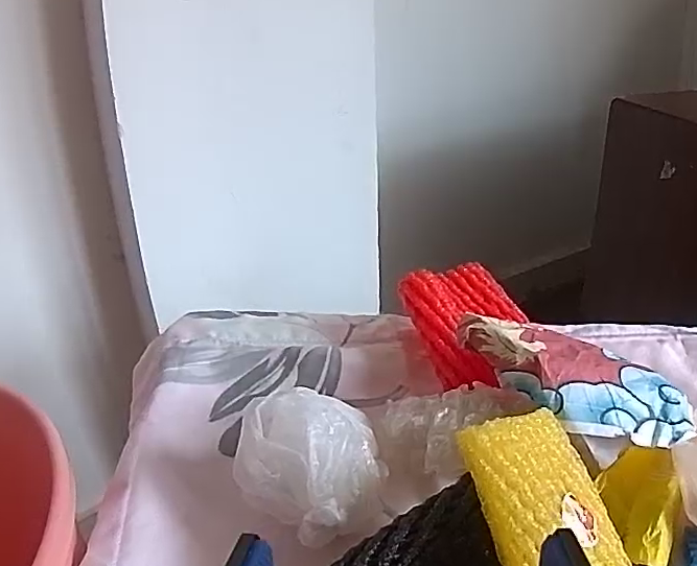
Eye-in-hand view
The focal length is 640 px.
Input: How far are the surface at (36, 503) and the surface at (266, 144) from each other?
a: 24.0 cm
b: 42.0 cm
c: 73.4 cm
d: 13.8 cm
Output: b: 42.0 cm
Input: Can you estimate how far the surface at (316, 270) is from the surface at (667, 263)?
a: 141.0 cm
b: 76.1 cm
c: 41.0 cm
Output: c: 41.0 cm
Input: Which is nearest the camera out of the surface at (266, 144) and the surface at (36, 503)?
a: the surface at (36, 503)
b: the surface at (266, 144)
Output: a: the surface at (36, 503)
